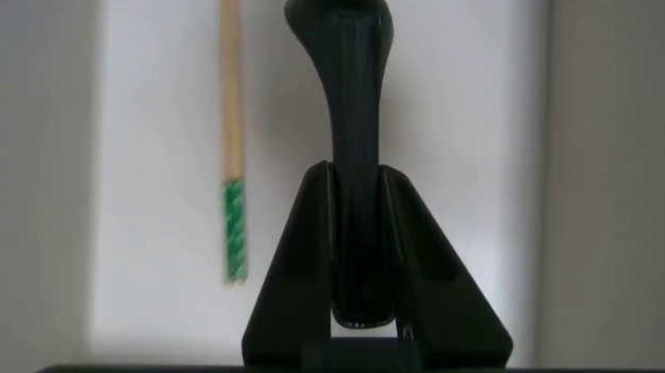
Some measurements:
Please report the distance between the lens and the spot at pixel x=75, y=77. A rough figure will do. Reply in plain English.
Looks like 234mm.
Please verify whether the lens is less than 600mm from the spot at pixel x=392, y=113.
Yes.
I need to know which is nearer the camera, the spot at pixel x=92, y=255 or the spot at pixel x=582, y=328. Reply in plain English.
The spot at pixel x=582, y=328.
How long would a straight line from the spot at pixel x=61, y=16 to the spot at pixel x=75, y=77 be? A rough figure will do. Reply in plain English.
Close to 39mm.
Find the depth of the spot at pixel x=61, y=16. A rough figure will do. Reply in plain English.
I'd estimate 223mm.
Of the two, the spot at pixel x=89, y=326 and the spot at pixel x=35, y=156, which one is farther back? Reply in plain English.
The spot at pixel x=89, y=326 is deeper.
